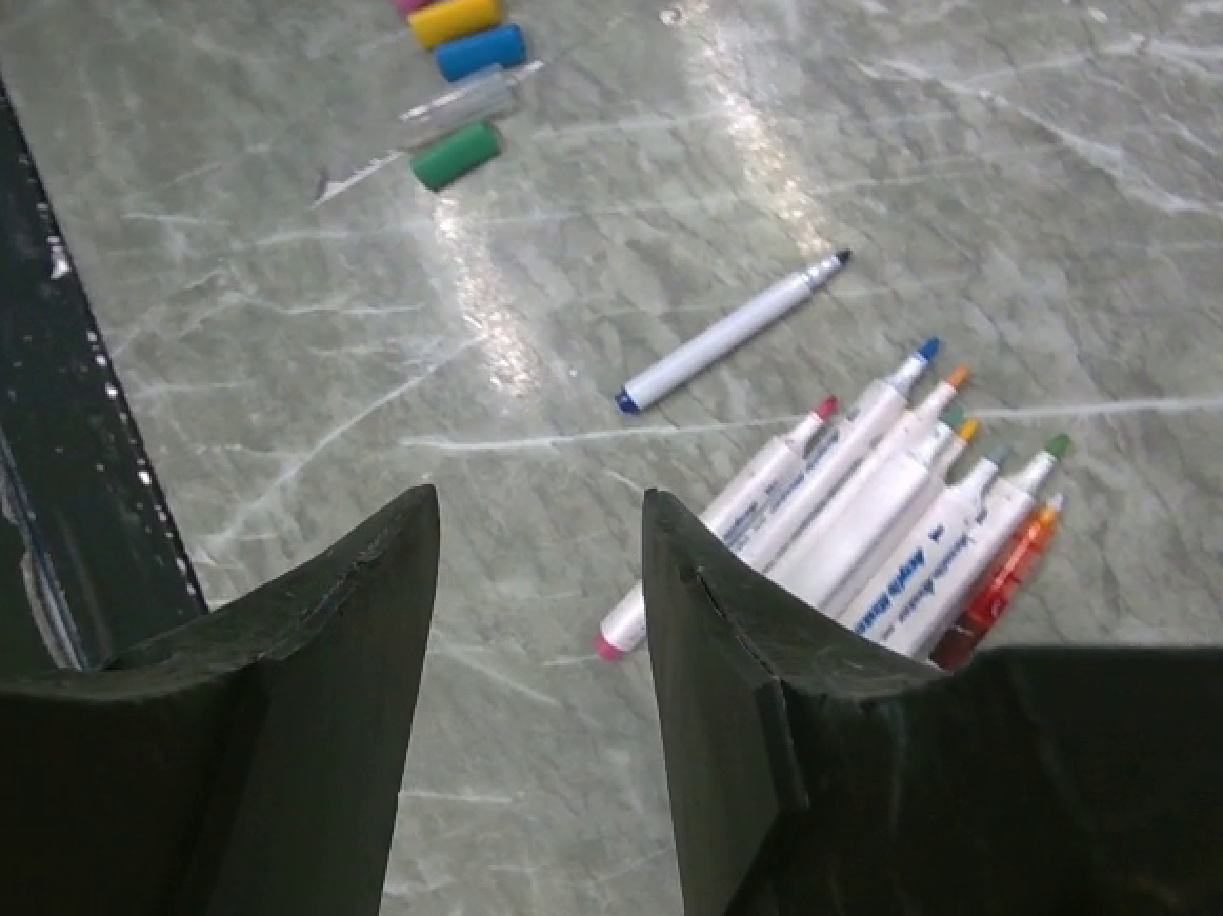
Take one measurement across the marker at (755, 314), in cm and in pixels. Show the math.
Physical size ≈ 8.8 cm
Edge pixels: (618, 407), (850, 252)
Size in pixels = √((850 - 618)² + (407 - 252)²) = 279 px
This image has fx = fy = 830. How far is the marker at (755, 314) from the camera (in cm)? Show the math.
Depth = focal length × physical size / size in pixels = 830 × 8.8 / 279 = 26.2 cm
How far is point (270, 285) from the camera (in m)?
0.32
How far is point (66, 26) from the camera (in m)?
0.34
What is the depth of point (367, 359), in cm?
30.6
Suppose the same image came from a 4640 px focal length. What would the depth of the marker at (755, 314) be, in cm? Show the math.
Depth = focal length × physical size / size in pixels = 4640 × 8.8 / 279 = 146.4 cm
